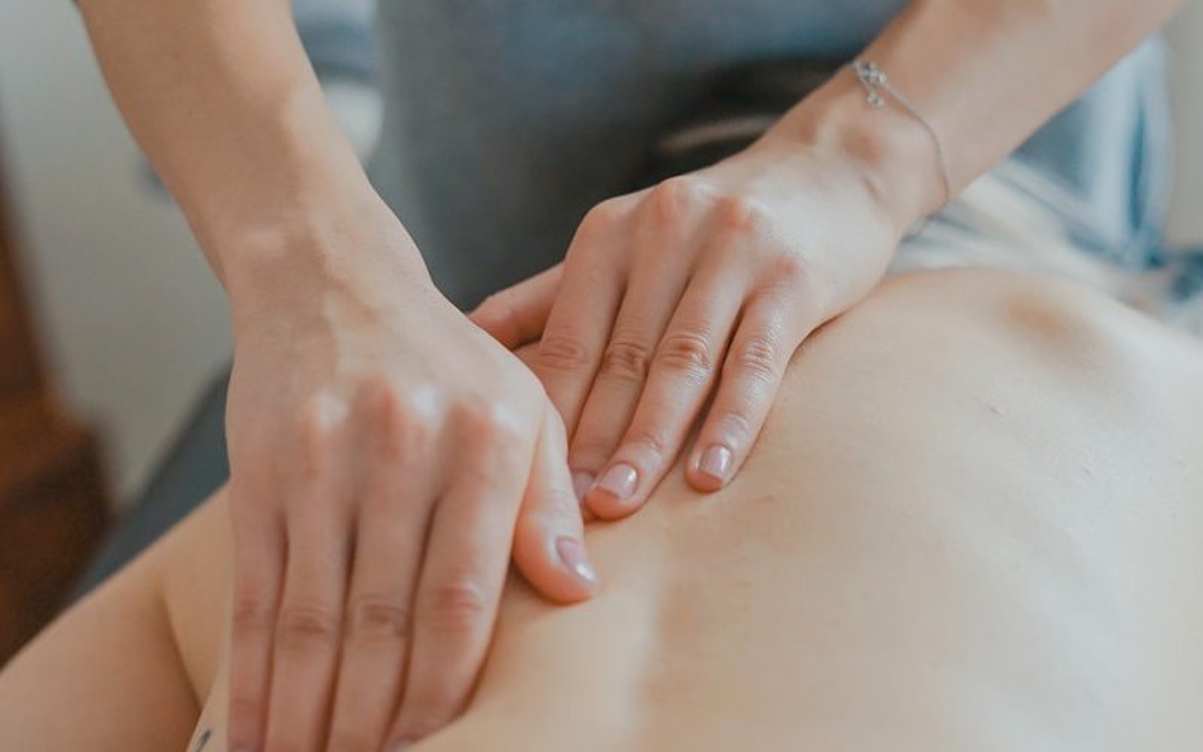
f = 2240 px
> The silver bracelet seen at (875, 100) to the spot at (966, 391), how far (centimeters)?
roughly 15.8 centimetres
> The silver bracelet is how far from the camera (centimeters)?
roughly 71.4 centimetres
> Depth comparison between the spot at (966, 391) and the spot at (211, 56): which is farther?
the spot at (211, 56)
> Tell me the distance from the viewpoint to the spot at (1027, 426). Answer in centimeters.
roughly 58.0 centimetres
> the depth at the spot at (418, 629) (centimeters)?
roughly 53.7 centimetres
